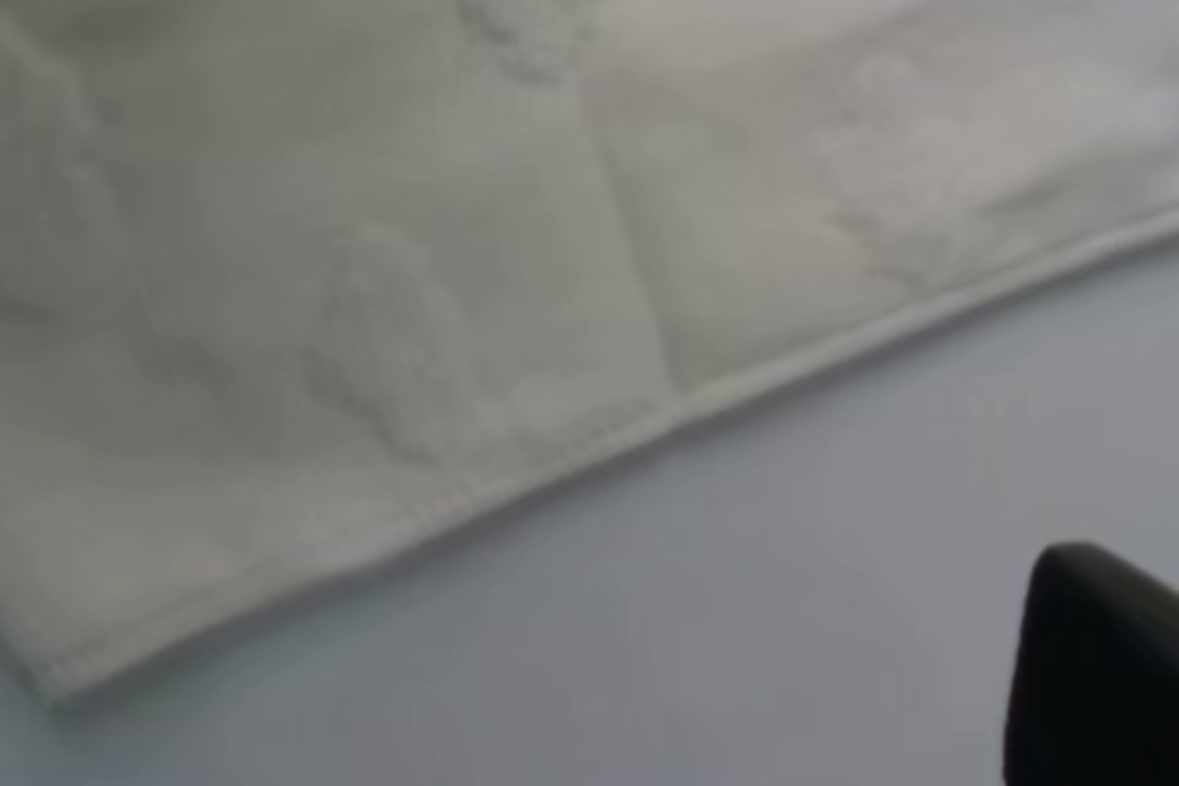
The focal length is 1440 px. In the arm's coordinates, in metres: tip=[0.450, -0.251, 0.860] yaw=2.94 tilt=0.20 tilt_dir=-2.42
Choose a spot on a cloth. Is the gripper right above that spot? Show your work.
Cloth: at (330, 93)
Spot straight below the gripper: (328, 240)
Error right in the image ≈ 0.000 m
Error up in the image ≈ 0.024 m
Image right, in the arm's axes = (cos(yaw), sin(yaw)) = (cos(2.94), sin(2.94)) = (-0.980, 0.200)
Image up, in the arm's axes = (-sin(yaw), cos(yaw)) = (-0.200, -0.980)
Move = error right · image right + error up · image up = 0.000 · (-0.980, 0.200) + 0.024 · (-0.200, -0.980) = (-0.005, -0.024) m
Goal = tip + move = (0.450, -0.251) + (-0.005, -0.024) = (0.445, -0.275) m
Distance to move = √((-0.005)² + (-0.024)²) = 0.025 m
Lined up (within 0.02 m)? 0.025 ≥ 0.02, so no
